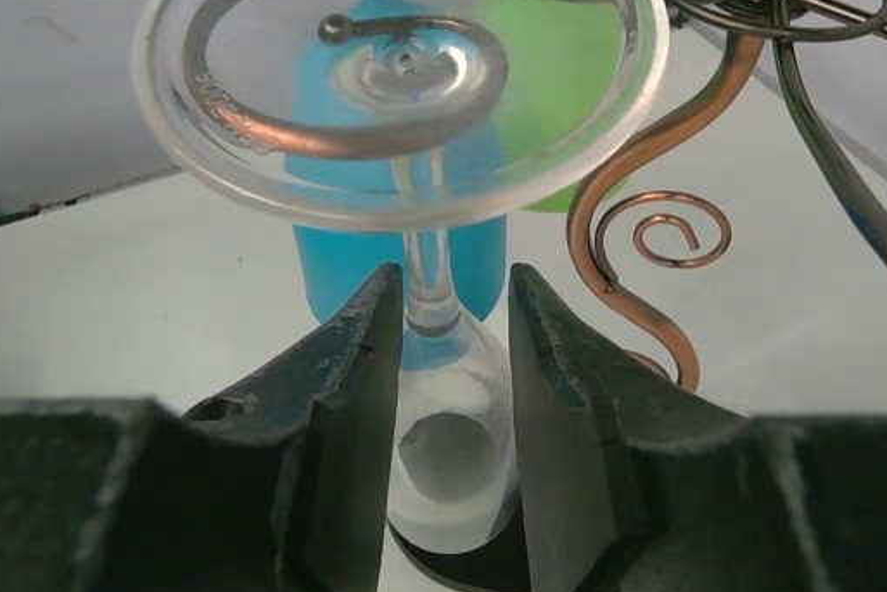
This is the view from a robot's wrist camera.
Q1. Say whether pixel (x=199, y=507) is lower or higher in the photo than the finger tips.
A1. Pixel (x=199, y=507) is lower in the photo.

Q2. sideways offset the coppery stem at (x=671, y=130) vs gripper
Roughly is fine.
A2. It's 6cm right.

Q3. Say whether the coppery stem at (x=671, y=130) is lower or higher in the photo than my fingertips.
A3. The coppery stem at (x=671, y=130) is higher in the photo.

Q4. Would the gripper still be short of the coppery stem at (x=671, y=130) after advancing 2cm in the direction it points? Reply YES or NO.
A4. YES

